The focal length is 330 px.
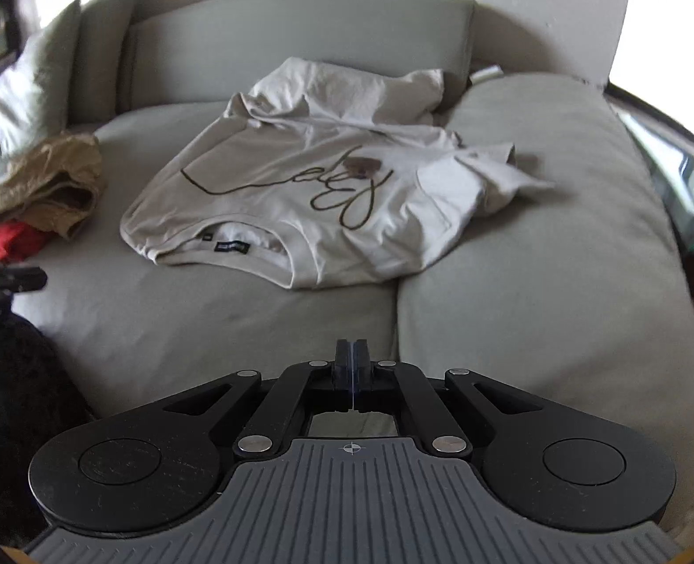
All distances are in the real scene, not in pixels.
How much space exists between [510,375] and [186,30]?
0.90 meters

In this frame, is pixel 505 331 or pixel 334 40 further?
pixel 334 40

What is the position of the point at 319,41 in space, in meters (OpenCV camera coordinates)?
(-0.056, -0.456, 0.500)

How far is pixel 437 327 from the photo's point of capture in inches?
8.44

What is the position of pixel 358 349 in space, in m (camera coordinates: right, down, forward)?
(0.004, 0.024, 0.116)

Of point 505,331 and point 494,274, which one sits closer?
point 505,331

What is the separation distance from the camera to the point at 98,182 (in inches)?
14.92

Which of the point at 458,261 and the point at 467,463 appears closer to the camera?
the point at 467,463

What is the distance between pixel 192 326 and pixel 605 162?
0.44 metres

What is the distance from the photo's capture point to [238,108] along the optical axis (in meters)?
0.50

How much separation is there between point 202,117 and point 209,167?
0.21 metres

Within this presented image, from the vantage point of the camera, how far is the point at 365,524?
39 millimetres

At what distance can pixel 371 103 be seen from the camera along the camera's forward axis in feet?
1.66

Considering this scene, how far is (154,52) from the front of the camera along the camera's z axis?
58.8 cm

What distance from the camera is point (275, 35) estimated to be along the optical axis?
1.679ft

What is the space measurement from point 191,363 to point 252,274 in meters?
0.09

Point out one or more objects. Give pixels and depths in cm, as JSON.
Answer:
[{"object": "cream T-shirt", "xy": [304, 190], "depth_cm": 35.2}, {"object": "sofa seat", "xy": [546, 304], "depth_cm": 18.4}]

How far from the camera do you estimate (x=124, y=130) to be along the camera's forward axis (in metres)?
0.53
